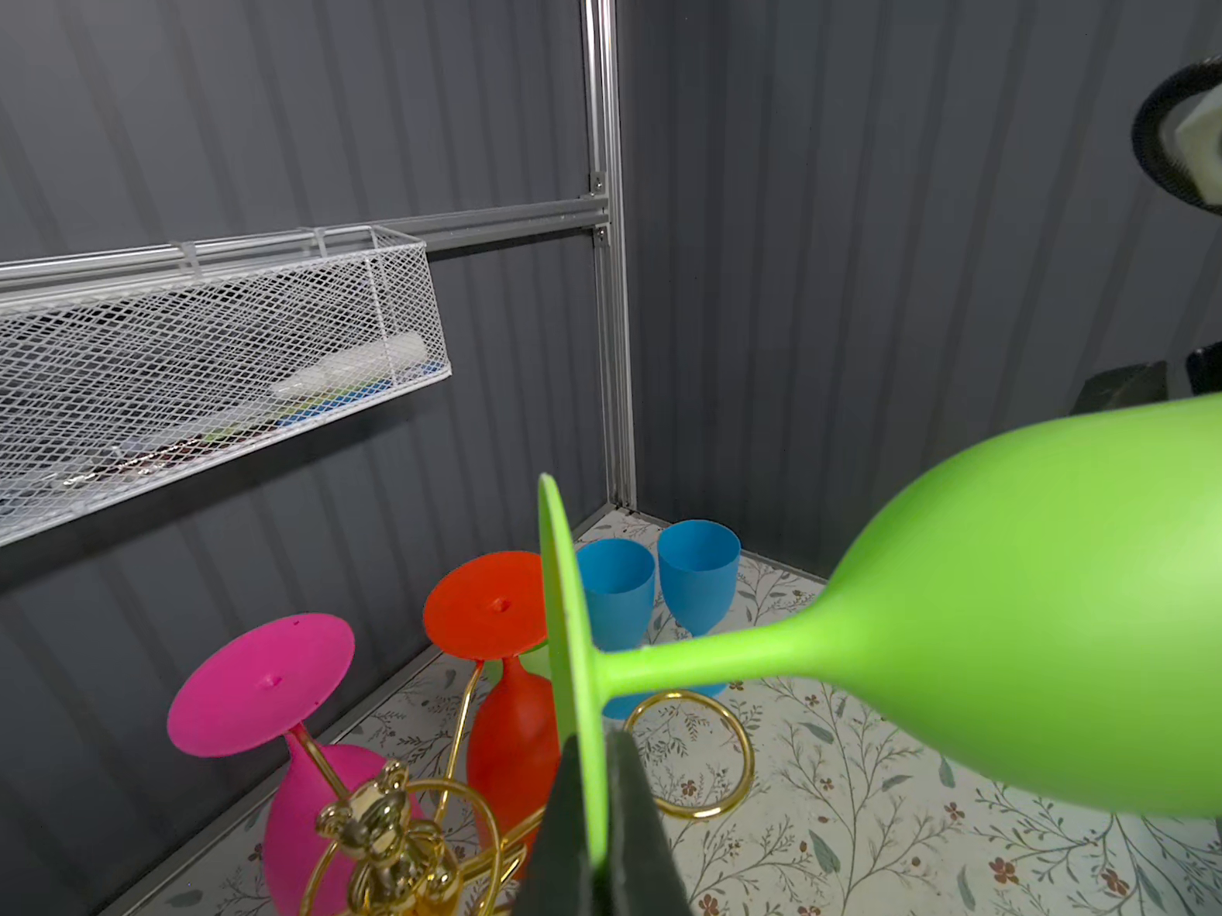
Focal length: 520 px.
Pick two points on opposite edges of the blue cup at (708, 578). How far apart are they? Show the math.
Actual size ≈ 7.3 cm
Edges: (660, 578), (736, 578)
Size in the image = 736 − 660 = 76 px
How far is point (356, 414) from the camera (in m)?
0.547
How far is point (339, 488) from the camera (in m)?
0.549
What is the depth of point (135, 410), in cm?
32.4
